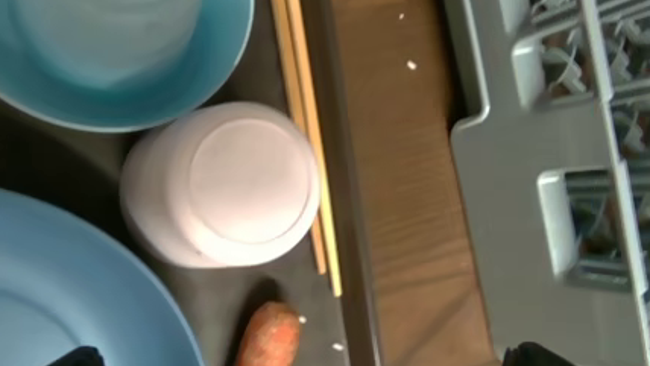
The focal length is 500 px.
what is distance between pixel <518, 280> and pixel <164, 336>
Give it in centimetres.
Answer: 20.4 cm
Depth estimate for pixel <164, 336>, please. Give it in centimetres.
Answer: 21.5 cm
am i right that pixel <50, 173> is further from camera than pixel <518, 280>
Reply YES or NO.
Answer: NO
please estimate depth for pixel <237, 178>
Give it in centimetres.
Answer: 16.7 cm
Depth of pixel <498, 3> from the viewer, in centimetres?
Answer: 26.4 cm
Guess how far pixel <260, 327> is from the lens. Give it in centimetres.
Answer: 23.3 cm
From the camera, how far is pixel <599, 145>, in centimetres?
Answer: 23.8 cm
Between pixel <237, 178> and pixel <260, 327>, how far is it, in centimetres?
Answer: 9.7 cm
